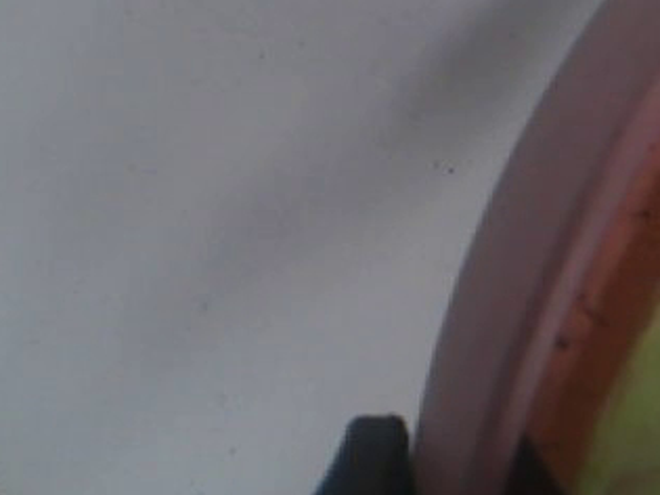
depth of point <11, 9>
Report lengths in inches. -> Around 8.6 in.
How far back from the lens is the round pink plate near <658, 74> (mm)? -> It's roughly 84 mm from the lens.
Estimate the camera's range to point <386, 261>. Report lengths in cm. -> About 25.8 cm from the camera.
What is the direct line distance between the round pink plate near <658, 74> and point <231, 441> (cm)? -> Just about 18.7 cm.
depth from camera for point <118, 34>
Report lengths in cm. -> Looks like 22.6 cm.
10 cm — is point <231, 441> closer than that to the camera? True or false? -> False
